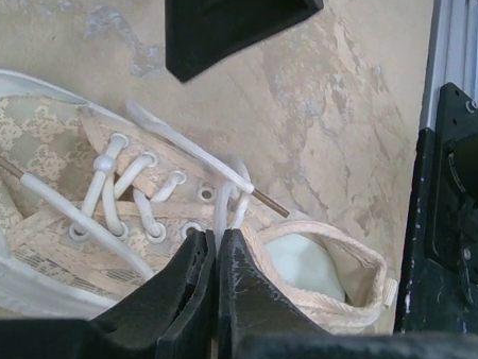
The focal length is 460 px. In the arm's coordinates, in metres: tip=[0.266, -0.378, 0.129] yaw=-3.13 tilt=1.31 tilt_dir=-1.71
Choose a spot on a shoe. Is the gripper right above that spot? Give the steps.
Shoe: pixel (49, 195)
Spot straight below the gripper: (119, 292)
Error right in the image ≈ -0.047 m
Error up in the image ≈ 0.027 m
Image right, in the arm's axes = (cos(yaw), sin(yaw)) = (cos(-3.13), sin(-3.13)) = (-1.000, -0.012)
Image up, in the arm's axes = (-sin(yaw), cos(yaw)) = (0.012, -1.000)
Move = error right × image right + error up × image up = -0.047 × (-1.000, -0.012) + 0.027 × (0.012, -1.000) = (0.047, -0.026) m
New position = tip + move = (0.266, -0.378) + (0.047, -0.026) = (0.313, -0.404) m
Distance to move = √(0.047² + (-0.026)²) = 0.054 m
Lined up (within 0.02 m)? 0.054 ≥ 0.02, so no
